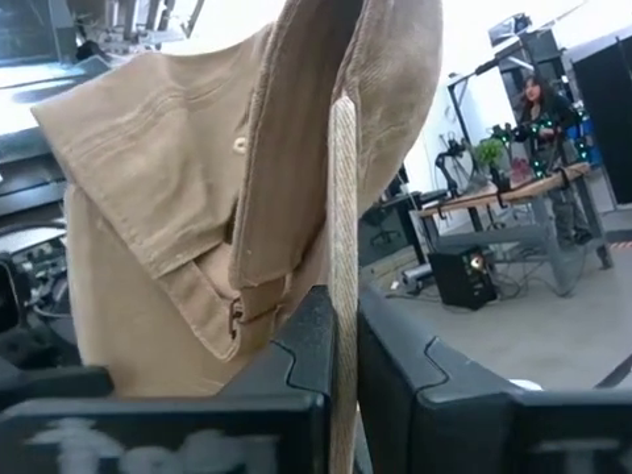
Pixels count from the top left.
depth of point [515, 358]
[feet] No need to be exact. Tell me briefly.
From the viewpoint of this photo, point [515, 358] is 8ft away.
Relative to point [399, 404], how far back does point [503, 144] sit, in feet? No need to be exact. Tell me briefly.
Subtracting the depth of point [399, 404] from that of point [503, 144] gives 11ft.
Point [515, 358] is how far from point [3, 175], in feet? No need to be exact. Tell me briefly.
Point [3, 175] and point [515, 358] are 17ft apart.
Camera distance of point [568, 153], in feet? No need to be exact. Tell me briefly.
In camera coordinates, point [568, 153] has a depth of 11ft.
